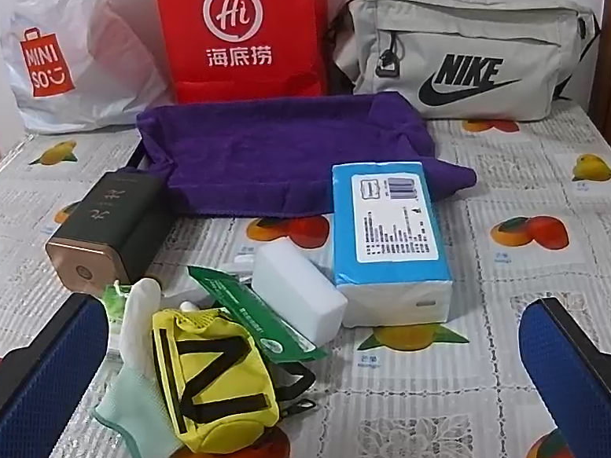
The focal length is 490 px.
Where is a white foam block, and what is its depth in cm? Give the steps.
Location: (288, 283)
Edge pixels: (256, 249), (337, 331)
Span in pixels = sqrt((337 - 256)^2 + (331 - 249)^2) = 115 px
Actual span ≈ 8.9 cm
Distance from the camera = focal length * actual span / span in pixels = 490 * 8.9 / 115 = 37.9 cm
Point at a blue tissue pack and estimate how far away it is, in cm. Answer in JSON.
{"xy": [393, 279], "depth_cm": 34.7}
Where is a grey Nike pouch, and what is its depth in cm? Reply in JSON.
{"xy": [463, 52], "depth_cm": 61.7}
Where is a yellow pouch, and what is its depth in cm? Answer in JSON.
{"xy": [215, 379], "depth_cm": 29.8}
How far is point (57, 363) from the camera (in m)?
0.082
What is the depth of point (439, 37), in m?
0.619
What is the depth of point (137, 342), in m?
0.300
